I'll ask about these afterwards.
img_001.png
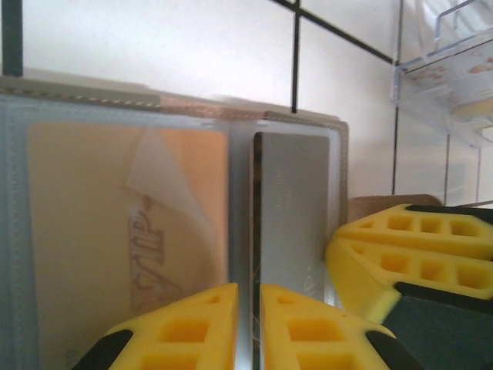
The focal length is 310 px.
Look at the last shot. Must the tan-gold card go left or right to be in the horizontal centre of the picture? Right.
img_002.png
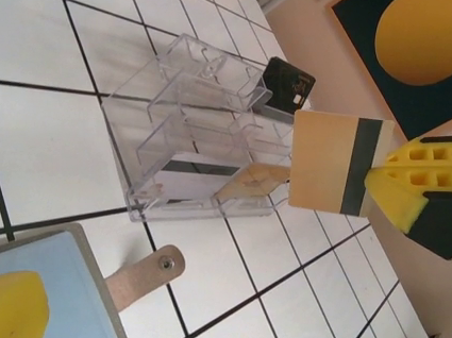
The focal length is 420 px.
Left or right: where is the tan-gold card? Right.
